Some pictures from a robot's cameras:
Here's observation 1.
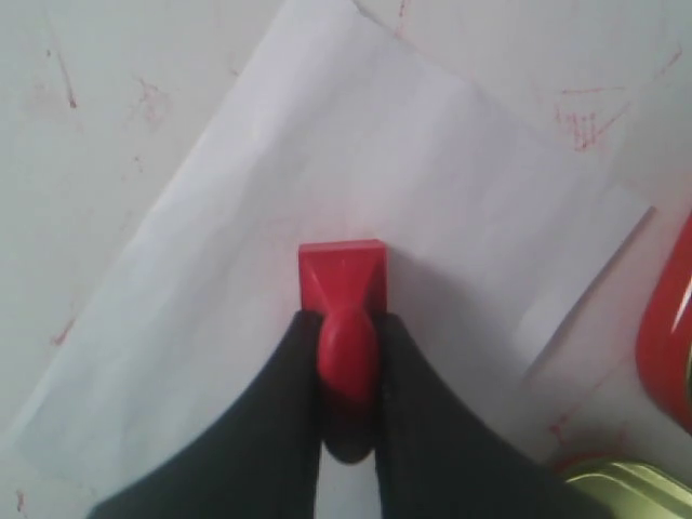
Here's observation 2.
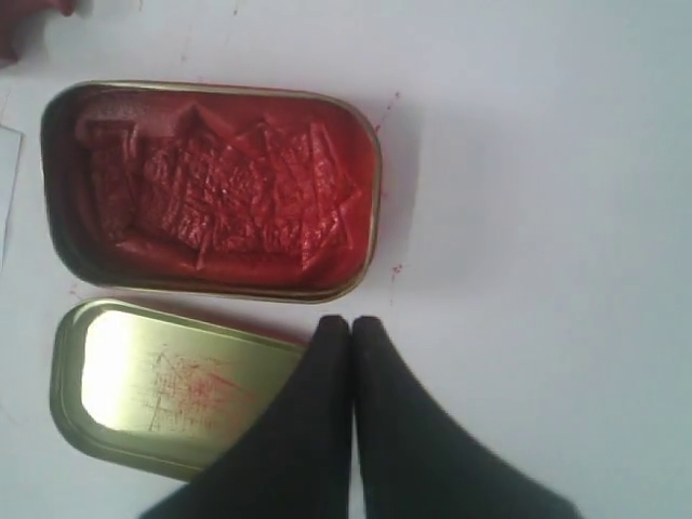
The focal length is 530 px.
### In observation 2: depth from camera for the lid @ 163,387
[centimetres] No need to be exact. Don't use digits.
twenty-five centimetres

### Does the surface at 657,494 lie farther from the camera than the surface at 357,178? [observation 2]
yes

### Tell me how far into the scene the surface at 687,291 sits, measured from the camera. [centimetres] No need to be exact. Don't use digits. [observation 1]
thirteen centimetres

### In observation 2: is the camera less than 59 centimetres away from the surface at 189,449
yes

